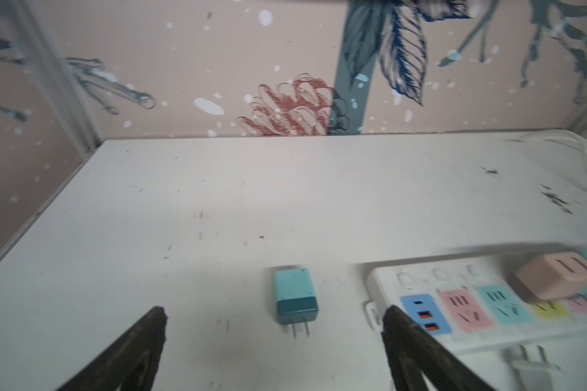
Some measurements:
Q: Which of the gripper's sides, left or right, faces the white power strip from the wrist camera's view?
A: right
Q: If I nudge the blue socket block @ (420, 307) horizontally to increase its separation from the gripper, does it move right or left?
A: right
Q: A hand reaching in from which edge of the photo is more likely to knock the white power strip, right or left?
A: right
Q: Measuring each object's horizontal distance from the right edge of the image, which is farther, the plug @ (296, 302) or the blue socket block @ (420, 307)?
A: the plug
